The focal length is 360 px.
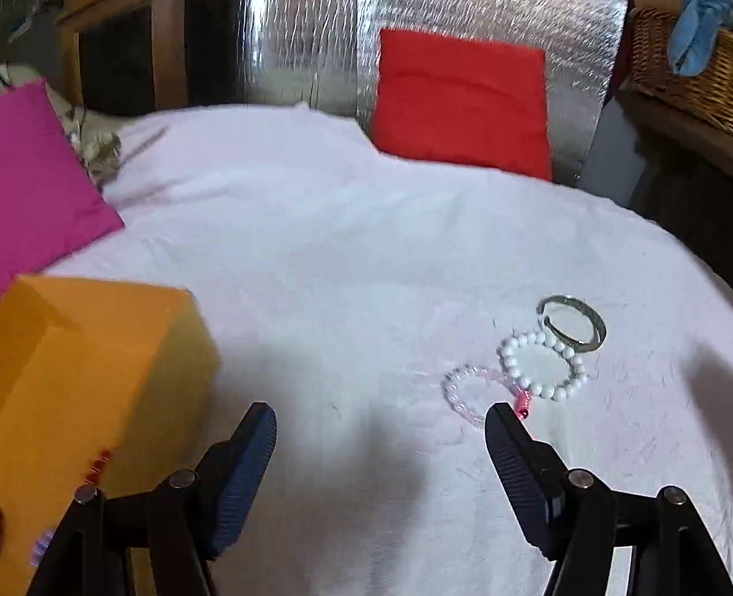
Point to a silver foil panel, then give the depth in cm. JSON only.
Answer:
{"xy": [321, 22], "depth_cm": 69.2}

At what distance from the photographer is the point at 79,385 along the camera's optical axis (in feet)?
0.613

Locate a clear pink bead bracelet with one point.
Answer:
(470,390)

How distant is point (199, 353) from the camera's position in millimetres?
185

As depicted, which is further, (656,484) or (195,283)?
(195,283)

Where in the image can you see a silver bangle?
(571, 322)

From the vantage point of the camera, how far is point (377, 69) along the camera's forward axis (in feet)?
2.514

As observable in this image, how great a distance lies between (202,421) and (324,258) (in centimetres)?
18.0

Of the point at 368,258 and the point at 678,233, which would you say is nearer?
the point at 368,258

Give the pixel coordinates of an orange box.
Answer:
(60,382)

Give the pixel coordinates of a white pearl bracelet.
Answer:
(544,366)

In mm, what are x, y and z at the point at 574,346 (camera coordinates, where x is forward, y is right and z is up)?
(242, 163, -37)

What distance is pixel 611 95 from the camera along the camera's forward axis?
682 millimetres

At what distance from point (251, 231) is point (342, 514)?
295mm

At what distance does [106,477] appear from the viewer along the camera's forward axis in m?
0.099

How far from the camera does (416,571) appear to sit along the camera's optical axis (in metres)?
0.131

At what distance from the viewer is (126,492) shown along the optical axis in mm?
110

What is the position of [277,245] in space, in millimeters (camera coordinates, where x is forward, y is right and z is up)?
(339, -88, 52)

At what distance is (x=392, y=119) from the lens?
2.174ft

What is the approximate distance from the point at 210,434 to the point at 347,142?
0.460 m

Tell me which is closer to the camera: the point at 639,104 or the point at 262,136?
the point at 262,136

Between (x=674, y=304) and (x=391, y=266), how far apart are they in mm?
354

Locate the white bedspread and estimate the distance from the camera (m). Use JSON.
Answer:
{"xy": [354, 266], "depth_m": 0.311}
